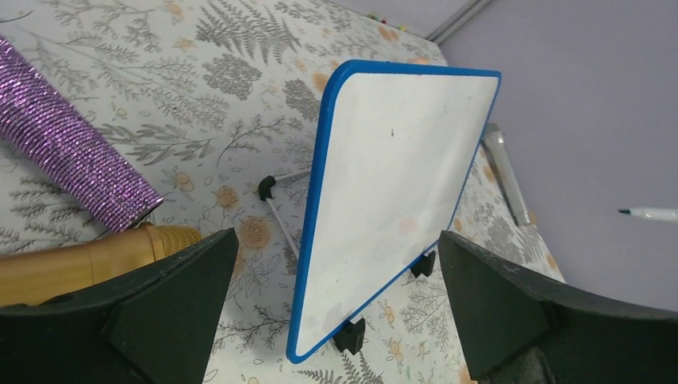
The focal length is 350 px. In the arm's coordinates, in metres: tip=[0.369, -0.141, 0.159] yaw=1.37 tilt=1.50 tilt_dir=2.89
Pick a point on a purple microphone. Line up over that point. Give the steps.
Purple microphone: at (45, 128)
Going straight down, the gripper lands at: (208, 315)
Gap right in the image: about -0.128 m
Gap up in the image: about 0.073 m
Image right, in the arm's axes = (cos(yaw), sin(yaw)) = (cos(1.37), sin(1.37)) = (0.199, 0.980)
Image up, in the arm's axes = (-sin(yaw), cos(yaw)) = (-0.980, 0.199)
Move = gap right * image right + gap up * image up = -0.128 * (0.199, 0.980) + 0.073 * (-0.980, 0.199) = (-0.097, -0.111) m
New position = tip + move = (0.369, -0.141) + (-0.097, -0.111) = (0.272, -0.252) m
Distance to move = sqrt((-0.097)^2 + (-0.111)^2) = 0.147 m
Lined up already (within 0.02 m)? 0.147 >= 0.02, so no
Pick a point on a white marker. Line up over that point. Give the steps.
White marker: at (653, 214)
Going straight down, the gripper lands at: (208, 315)
Gap right in the image: about 0.218 m
Gap up in the image: about 0.058 m
Image right, in the arm's axes = (cos(yaw), sin(yaw)) = (cos(1.37), sin(1.37)) = (0.199, 0.980)
Image up, in the arm's axes = (-sin(yaw), cos(yaw)) = (-0.980, 0.199)
Move = gap right * image right + gap up * image up = 0.218 * (0.199, 0.980) + 0.058 * (-0.980, 0.199) = (-0.013, 0.225) m
New position = tip + move = (0.369, -0.141) + (-0.013, 0.225) = (0.356, 0.084) m
Distance to move = sqrt((-0.013)^2 + 0.225^2) = 0.225 m
Lined up already (within 0.02 m)? 0.225 >= 0.02, so no
